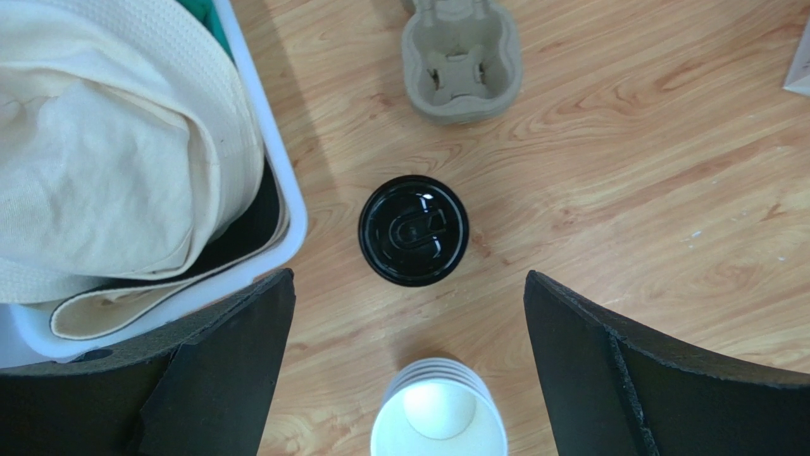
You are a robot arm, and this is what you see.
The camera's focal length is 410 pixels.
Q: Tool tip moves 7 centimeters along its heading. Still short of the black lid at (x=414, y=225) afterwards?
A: yep
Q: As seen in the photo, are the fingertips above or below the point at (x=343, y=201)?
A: below
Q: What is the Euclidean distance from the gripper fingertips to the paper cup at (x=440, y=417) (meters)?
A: around 0.245 meters
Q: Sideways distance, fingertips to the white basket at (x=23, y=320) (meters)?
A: 0.319 meters left
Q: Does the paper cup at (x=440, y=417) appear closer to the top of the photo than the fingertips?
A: nope
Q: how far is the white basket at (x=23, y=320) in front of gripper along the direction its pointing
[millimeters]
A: around 75 millimeters
